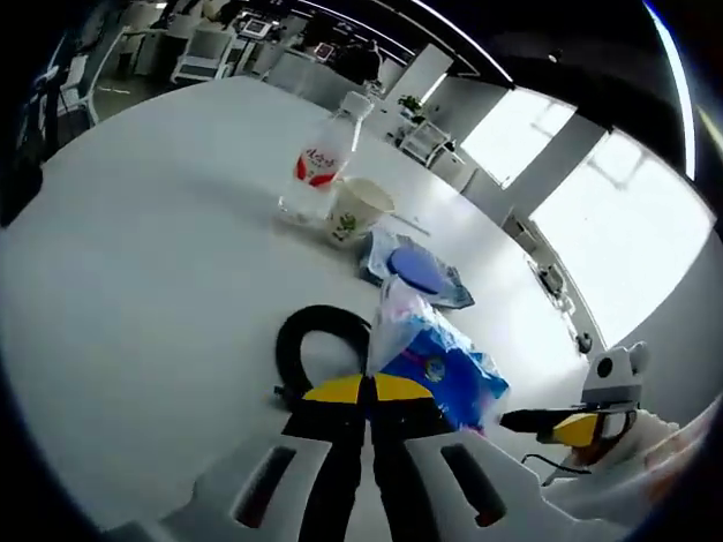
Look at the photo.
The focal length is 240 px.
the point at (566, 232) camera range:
1.843 metres
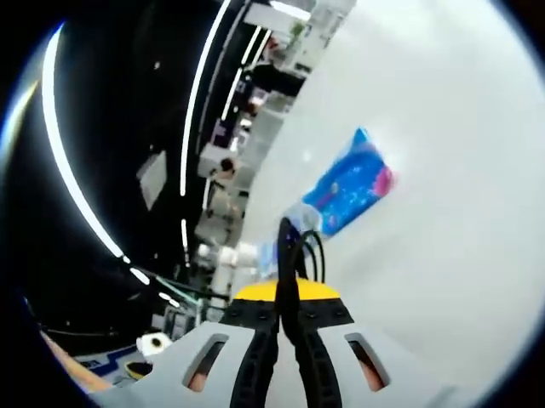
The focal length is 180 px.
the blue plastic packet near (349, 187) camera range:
0.207 metres
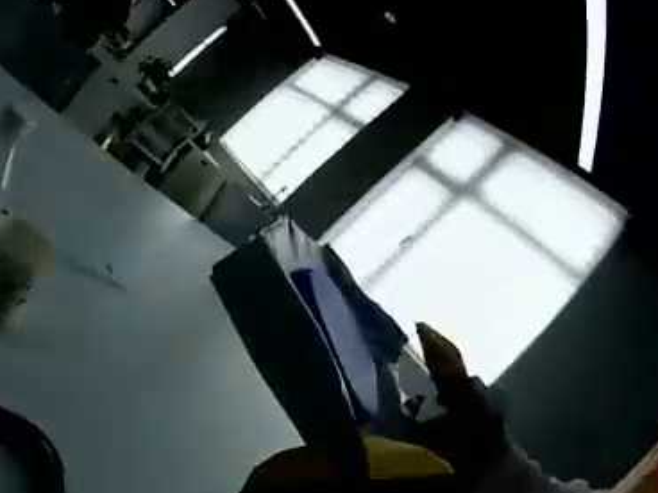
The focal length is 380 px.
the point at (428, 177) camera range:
2.962 metres
